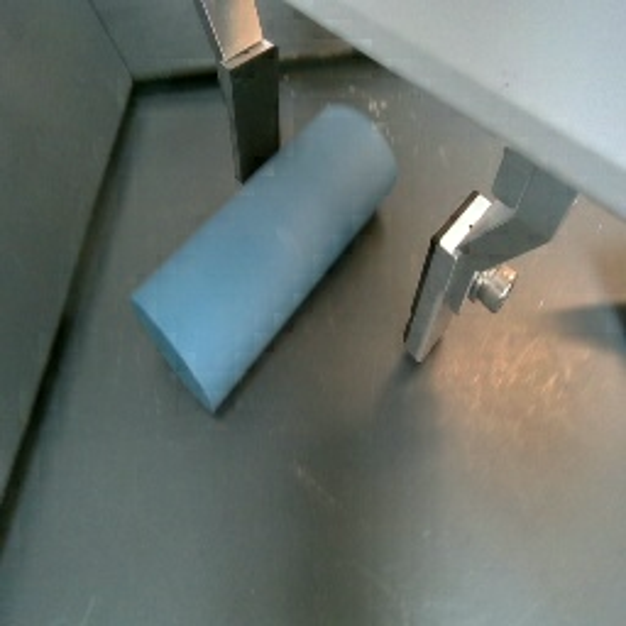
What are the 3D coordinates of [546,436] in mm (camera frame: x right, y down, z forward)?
(76, 28, 119)

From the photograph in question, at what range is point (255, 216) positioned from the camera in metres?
0.13

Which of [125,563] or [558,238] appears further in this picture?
[558,238]

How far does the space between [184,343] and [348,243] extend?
6.9cm

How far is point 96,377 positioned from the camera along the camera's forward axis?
0.14 metres

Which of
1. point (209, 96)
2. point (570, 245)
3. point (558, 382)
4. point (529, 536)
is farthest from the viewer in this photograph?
point (209, 96)

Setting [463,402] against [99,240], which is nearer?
[463,402]

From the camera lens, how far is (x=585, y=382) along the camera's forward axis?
127 millimetres

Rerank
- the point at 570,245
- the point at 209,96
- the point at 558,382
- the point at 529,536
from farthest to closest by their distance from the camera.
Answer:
the point at 209,96 → the point at 570,245 → the point at 558,382 → the point at 529,536

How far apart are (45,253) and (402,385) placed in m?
0.14

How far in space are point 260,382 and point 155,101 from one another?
15.5 centimetres

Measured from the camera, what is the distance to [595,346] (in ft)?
0.44

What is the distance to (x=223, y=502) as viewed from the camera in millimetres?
115

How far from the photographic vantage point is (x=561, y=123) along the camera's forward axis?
0.184 feet

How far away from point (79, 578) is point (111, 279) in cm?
8.5

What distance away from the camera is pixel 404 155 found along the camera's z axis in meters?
0.18

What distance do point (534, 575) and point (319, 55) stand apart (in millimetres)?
206

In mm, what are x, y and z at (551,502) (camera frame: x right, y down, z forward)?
(72, 41, 110)

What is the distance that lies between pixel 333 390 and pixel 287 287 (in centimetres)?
3.1

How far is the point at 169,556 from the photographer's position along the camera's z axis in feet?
0.36

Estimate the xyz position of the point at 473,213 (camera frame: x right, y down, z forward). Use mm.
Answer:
(48, -22, 108)

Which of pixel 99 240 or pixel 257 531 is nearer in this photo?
pixel 257 531

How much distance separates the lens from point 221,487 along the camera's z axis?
4.61 inches
